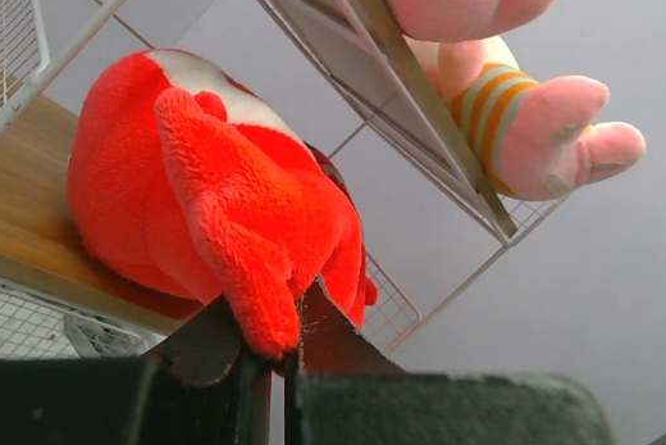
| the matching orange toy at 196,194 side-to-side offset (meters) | 0.019 left |
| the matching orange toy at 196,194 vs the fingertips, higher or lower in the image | higher |
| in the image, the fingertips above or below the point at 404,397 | above |
